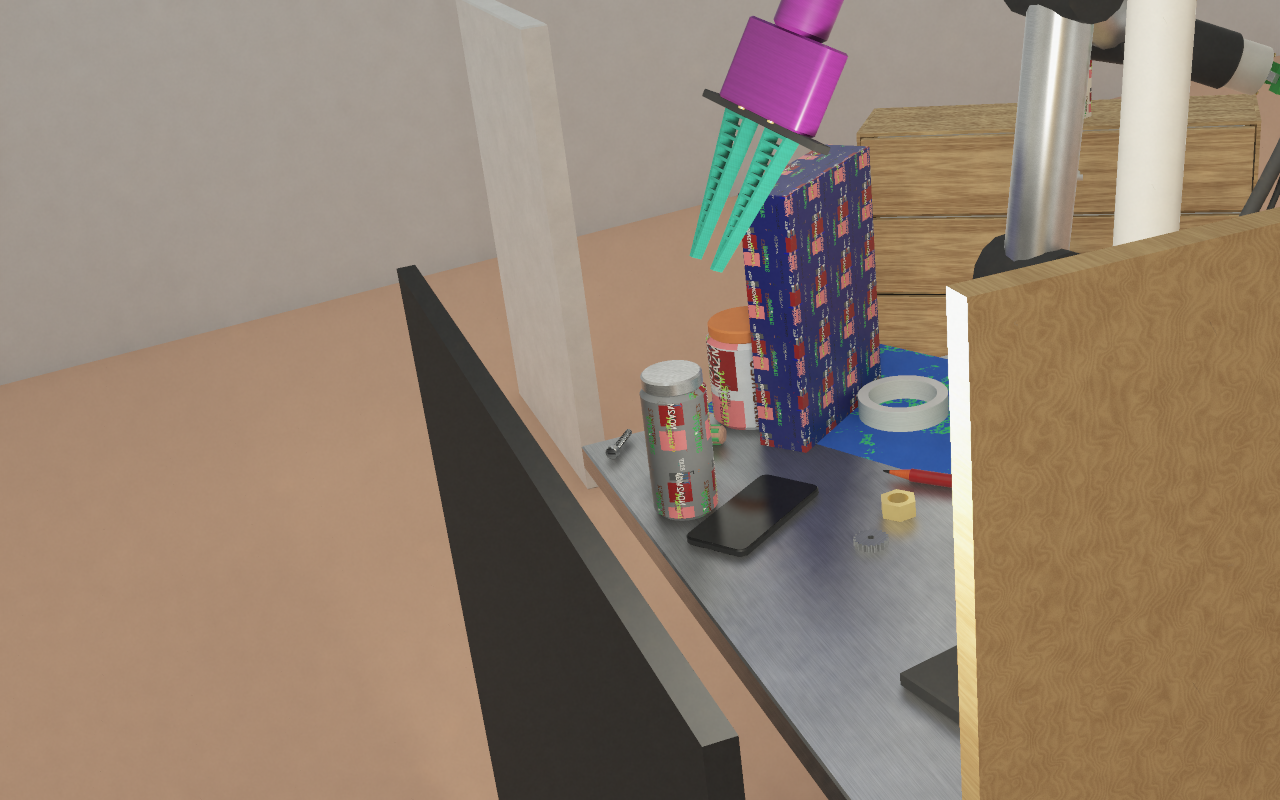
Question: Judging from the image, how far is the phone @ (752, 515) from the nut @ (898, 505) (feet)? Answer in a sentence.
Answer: They're about 0.5 feet apart.

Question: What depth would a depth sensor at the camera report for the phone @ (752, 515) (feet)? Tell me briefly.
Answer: 4.7 feet from the camera.

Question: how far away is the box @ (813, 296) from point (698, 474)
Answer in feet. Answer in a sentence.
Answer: It's about 0.8 feet.

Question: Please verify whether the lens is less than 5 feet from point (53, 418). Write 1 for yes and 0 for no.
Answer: 0

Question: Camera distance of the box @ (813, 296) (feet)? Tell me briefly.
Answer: 5.0 feet, roughly.

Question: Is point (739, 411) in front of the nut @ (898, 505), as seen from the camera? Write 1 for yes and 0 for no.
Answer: 0

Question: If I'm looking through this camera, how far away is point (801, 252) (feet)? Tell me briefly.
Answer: Estimated at 4.9 feet.

